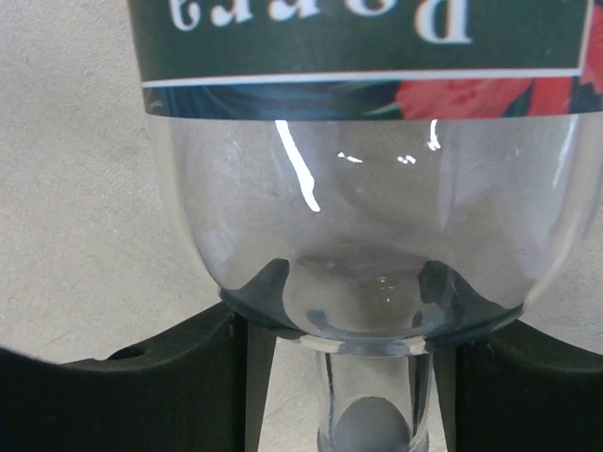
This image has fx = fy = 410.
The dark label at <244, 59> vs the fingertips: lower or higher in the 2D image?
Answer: Higher.
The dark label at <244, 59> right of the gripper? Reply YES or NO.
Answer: NO.
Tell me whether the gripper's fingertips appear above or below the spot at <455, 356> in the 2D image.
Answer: Above.
